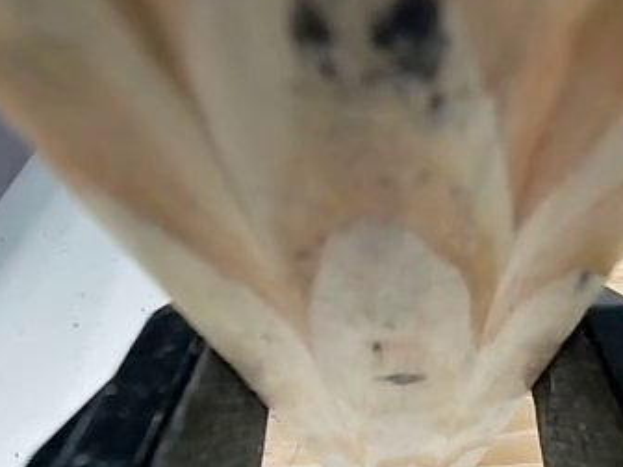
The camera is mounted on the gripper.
So how far away from us is point (8,330) in this picture (inches)? Round it. Write numbers in words.
=> Eleven inches
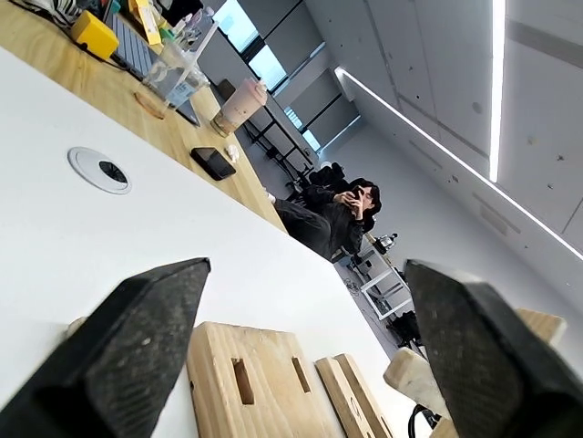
So how far away from us is the board at (245,383) in this picture (inches)? Round it. Write numbers in words.
=> Nine inches
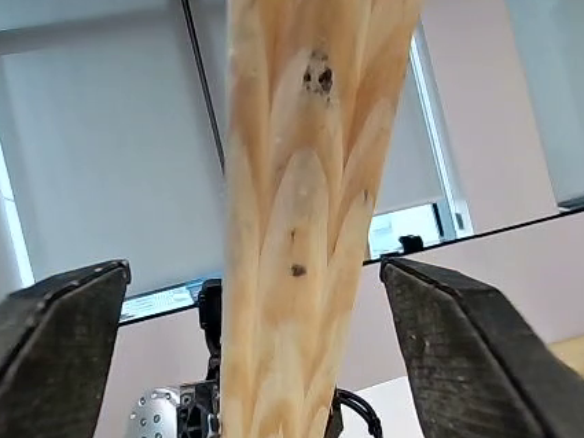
So how far away from us is point (270,47) in this picture (inches)? Round it. Write numbers in words.
=> Three inches
